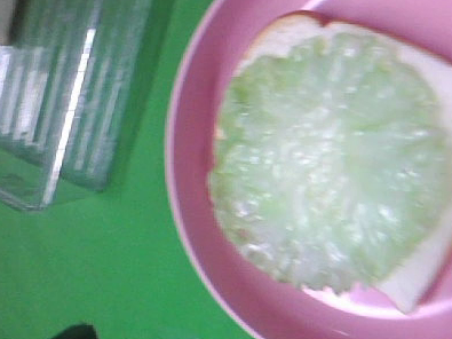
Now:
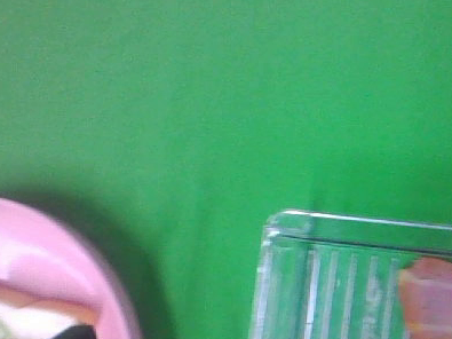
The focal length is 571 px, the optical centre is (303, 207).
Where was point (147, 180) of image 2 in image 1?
out of view
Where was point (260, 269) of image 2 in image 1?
out of view
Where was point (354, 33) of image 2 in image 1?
out of view
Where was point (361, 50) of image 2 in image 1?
out of view
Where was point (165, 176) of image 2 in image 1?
out of view
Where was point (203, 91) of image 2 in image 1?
out of view
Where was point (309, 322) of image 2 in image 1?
out of view
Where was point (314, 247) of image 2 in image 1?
out of view
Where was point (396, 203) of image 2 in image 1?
out of view
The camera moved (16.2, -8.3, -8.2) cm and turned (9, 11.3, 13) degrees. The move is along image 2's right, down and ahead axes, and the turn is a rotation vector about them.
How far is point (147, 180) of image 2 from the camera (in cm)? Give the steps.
Match in image 1: out of view, so can't triangulate
Depth ~ 33.8 cm
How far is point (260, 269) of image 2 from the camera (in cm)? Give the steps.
Match in image 1: out of view, so can't triangulate
Depth ~ 32.3 cm
